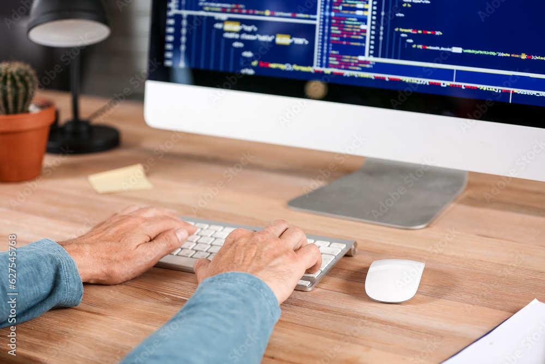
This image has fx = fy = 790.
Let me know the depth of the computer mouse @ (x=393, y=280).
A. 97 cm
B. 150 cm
A.
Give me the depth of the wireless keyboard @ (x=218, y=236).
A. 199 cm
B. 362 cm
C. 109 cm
C.
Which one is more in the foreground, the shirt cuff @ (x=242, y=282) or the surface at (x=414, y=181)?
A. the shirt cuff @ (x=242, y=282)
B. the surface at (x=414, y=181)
A.
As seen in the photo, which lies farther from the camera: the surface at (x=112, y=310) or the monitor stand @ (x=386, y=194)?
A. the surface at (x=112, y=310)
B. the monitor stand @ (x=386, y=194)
B.
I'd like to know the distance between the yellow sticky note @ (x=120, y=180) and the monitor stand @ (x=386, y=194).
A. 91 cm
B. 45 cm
B.
